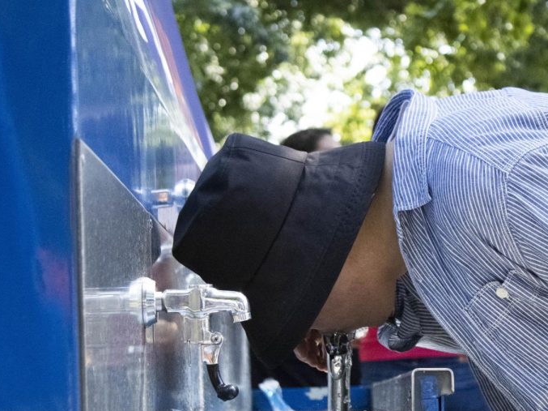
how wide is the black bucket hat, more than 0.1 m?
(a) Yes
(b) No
(a)

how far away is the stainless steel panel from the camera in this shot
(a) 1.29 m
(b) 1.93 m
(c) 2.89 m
(b)

